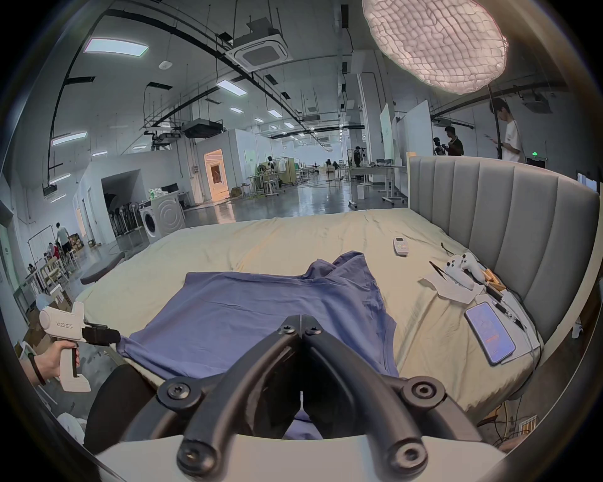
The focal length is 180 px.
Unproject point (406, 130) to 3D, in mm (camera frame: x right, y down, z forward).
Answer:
(2072, -2205, 2689)

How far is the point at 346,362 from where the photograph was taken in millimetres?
63

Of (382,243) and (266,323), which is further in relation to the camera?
(382,243)

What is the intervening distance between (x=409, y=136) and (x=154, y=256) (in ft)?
13.36

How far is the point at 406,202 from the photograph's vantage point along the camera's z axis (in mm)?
3160

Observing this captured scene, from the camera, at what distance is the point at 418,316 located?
1.067ft

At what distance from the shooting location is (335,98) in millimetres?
5659

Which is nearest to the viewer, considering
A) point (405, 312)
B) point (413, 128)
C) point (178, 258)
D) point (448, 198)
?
point (405, 312)

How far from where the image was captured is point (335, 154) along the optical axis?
21.297ft

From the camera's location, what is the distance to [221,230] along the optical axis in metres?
1.16

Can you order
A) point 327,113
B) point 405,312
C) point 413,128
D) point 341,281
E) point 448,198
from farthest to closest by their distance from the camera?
1. point 327,113
2. point 413,128
3. point 448,198
4. point 341,281
5. point 405,312

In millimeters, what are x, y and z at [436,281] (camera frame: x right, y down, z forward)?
(385, 116, 408)

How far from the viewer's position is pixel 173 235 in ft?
4.20

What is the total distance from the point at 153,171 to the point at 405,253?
8157 millimetres

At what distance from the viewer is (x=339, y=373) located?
0.06 meters

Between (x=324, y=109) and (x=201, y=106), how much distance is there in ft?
16.75

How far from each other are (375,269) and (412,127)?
332.7 cm

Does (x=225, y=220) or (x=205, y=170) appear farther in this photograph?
(x=205, y=170)

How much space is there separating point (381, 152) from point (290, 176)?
355.3cm

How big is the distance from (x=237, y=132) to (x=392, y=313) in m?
7.68

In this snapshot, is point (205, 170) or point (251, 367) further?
point (205, 170)

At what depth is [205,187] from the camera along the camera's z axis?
691.4 centimetres

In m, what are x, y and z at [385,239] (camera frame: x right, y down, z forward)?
(0.357, -0.008, 0.707)
